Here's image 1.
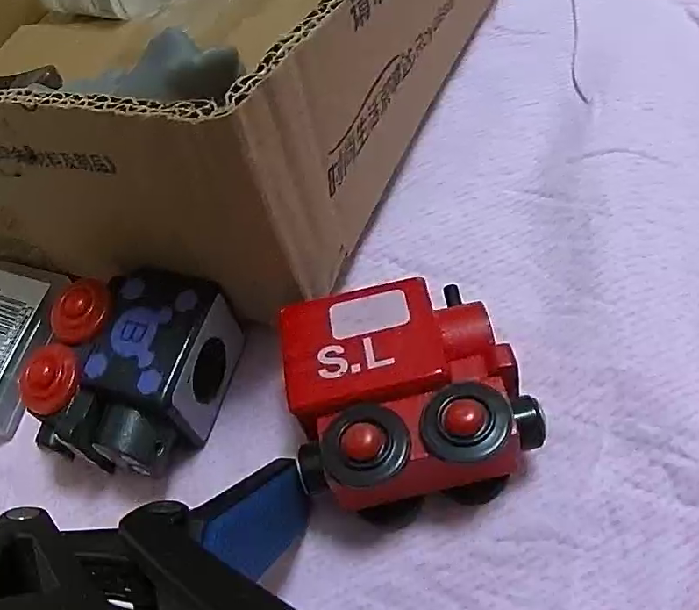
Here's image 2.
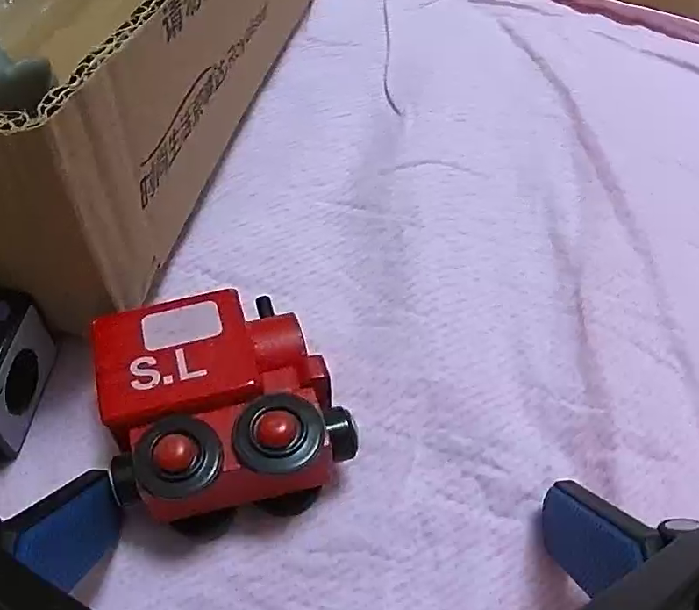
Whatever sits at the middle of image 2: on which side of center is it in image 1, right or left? right
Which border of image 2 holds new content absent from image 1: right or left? right
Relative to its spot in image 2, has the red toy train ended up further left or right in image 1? right
